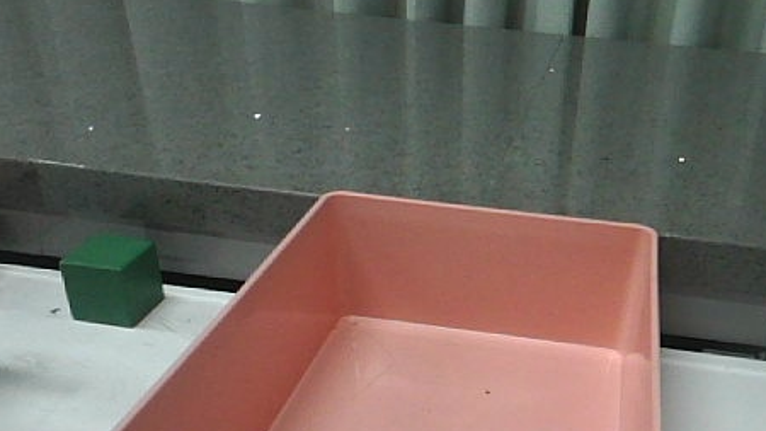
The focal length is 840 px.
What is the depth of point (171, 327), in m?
0.629
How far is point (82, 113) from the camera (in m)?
0.744
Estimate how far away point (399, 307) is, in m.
0.637
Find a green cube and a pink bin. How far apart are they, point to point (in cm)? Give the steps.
Green cube: at (113, 273), depth ≈ 60.2 cm
Pink bin: at (416, 344), depth ≈ 61.7 cm
Offset across the image ≈ 22.1 cm
Depth offset = 61.7 - 60.2 = 1.5 cm
Total distance = √(offset across the image² + depth offset²) = √(22.1² + 1.5²) = 22.2 cm
